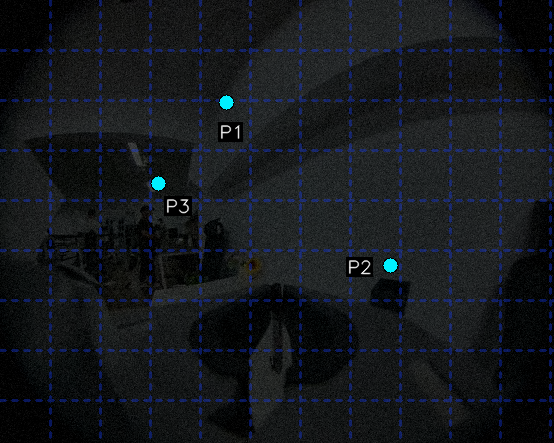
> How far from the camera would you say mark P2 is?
309 mm
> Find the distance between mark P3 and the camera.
3929 mm
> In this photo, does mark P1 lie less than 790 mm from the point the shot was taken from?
no
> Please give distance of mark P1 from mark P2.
1748 mm
